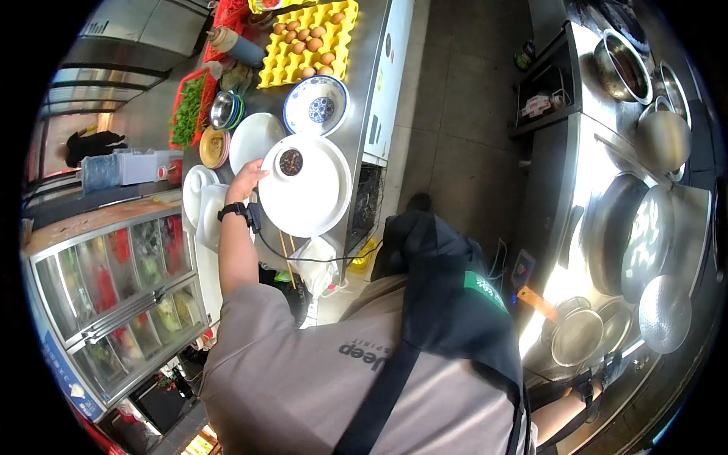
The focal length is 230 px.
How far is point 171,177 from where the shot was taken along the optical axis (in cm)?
144.7

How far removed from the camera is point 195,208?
0.691 metres

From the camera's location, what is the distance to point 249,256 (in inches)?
15.04

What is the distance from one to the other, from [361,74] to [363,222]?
813mm

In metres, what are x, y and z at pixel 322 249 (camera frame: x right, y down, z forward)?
(-0.151, 0.060, 0.625)

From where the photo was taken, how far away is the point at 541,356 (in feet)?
2.240

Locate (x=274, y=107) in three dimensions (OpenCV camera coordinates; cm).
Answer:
(-32.6, -37.6, 61.2)

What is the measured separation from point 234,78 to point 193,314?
186.3 cm

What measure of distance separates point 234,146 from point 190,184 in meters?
0.295

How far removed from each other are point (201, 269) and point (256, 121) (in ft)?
4.727

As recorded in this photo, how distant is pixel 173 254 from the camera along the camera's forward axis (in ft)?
3.992

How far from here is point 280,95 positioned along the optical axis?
0.605 meters

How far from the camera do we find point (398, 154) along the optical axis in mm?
1356

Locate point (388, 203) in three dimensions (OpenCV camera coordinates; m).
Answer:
(0.064, -0.145, 1.412)

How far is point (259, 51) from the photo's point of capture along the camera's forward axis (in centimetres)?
53.6

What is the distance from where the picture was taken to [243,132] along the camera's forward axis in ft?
2.001

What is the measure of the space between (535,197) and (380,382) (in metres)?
0.957

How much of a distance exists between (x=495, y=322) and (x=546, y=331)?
0.690 meters
